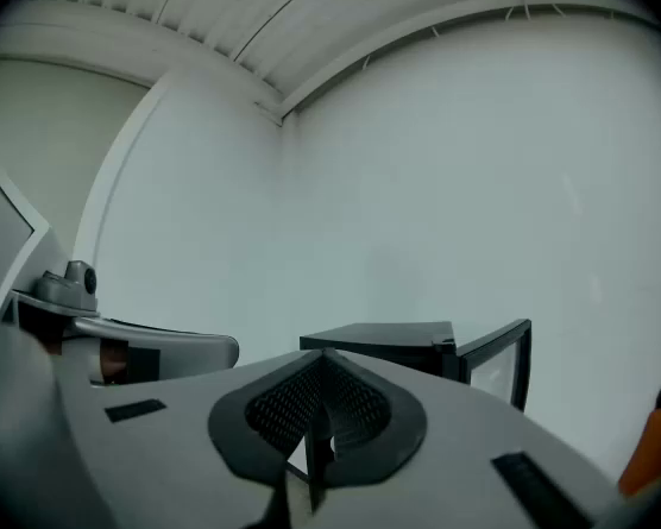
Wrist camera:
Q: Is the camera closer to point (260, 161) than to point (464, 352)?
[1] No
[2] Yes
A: 1
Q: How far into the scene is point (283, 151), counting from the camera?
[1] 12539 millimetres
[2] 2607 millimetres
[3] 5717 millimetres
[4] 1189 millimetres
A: 4
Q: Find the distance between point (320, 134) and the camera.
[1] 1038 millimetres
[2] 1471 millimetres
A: 1
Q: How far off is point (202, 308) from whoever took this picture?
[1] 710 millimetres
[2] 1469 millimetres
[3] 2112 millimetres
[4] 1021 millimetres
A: 1
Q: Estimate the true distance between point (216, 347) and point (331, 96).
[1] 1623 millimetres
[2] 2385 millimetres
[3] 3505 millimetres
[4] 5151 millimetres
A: 1
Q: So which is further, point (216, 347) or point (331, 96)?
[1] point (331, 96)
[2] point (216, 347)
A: 1
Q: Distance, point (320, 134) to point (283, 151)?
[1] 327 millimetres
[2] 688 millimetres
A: 1
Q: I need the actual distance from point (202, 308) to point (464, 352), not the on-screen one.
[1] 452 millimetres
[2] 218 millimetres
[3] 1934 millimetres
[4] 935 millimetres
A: 4
